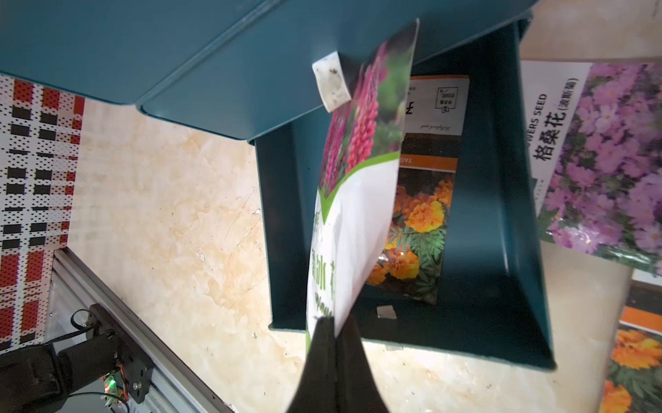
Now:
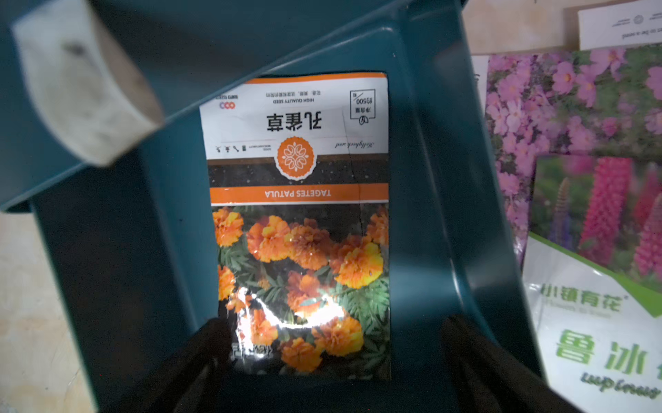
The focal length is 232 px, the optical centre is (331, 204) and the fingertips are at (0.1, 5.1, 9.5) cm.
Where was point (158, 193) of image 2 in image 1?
[296, 151]
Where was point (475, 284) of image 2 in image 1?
[520, 244]
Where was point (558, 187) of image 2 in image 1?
[631, 187]
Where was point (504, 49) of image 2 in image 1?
[610, 57]
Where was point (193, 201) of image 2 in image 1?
[316, 158]
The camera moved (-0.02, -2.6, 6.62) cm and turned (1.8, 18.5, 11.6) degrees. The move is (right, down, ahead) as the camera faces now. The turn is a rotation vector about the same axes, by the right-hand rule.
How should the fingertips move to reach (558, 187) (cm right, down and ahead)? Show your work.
Match in image 1: (631, 187)
Lens distortion: small
Corrected for the turn = (631, 187) rotated by (-1.8, -18.5, -11.6) degrees = (480, 160)
Shift in x = 480 - 558 = -78 px
Pixels from centre = 480 - 331 = 149 px
Depth = (focal length * move right - pixels from centre * move ahead) / shift = (232 * (-0.02) - 149 * 6.62) / (-78) = (-4.64 - 986.38) / (-78) = -991.02 / (-78) = 12.7 cm
Right of the camera = (x - centre x) * depth / focal length = (558 - 331) * 12.7 / 232 = 12.4 cm
Down from the camera = (y - centre y) * depth / focal length = (187 - 204) * 12.7 / 232 = -0.9 cm
Offset = (right, down, depth) - fingertips = (12.4, -0.9, 12.7) - (0.1, 5.1, 9.5) = (12.3, -6.0, 3.2) cm
Would the fingertips close on that exact spot? no
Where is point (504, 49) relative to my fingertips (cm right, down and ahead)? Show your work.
Match in image 1: (610, 57)
Lens distortion: small
Corrected for the turn = (610, 57) rotated by (-1.8, -18.5, -11.6) degrees = (449, 66)
Shift in x = 449 - 504 = -55 px
Pixels from centre = 449 - 331 = 118 px
Depth = (focal length * move right - pixels from centre * move ahead) / shift = (232 * (-0.02) - 118 * 6.62) / (-55) = (-4.64 - 781.16) / (-55) = -785.8 / (-55) = 14.3 cm
Right of the camera ≈ 10.7 cm
Down from the camera ≈ -9.0 cm
Offset = (right, down, depth) - fingertips = (10.7, -9.0, 14.3) - (0.1, 5.1, 9.5) = (10.6, -14.1, 4.8) cm
Would the fingertips close on that exact spot? no
